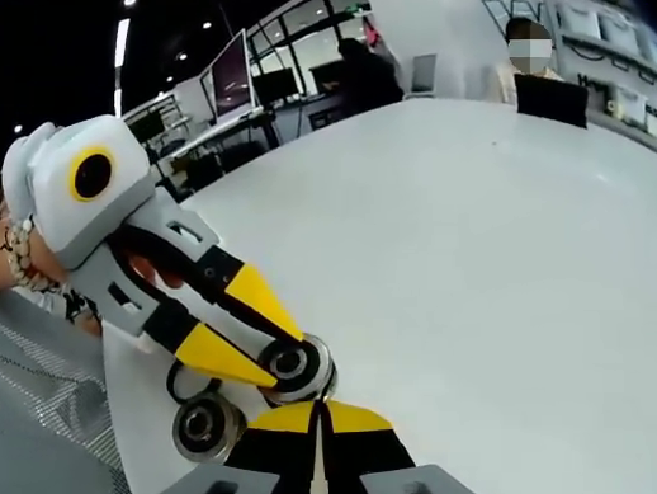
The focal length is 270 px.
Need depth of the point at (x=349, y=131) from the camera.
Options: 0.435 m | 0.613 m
0.613 m
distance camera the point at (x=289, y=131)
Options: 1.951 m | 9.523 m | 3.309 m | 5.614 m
1.951 m
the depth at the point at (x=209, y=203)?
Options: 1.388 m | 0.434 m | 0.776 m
0.434 m
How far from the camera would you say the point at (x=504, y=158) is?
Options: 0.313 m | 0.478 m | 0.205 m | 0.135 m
0.313 m
